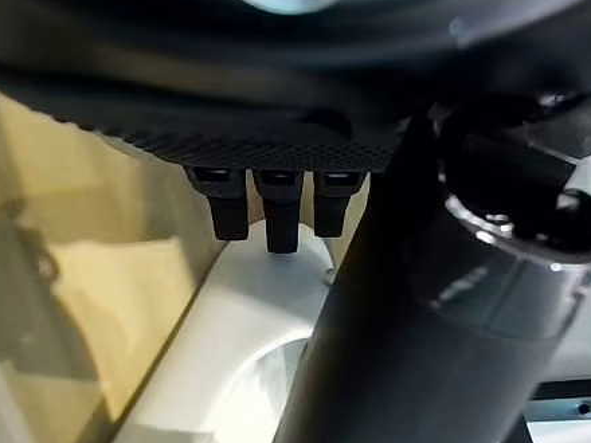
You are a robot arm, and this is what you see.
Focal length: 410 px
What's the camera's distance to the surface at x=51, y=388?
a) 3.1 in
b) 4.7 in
b
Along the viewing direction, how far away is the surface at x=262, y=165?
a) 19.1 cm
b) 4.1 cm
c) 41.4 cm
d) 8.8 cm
d
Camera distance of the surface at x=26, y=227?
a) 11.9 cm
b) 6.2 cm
a
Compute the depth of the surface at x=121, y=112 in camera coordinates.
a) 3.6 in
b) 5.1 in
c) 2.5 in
c
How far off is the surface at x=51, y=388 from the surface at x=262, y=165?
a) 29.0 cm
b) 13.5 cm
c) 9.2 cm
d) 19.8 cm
c
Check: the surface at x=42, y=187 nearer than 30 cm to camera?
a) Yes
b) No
a
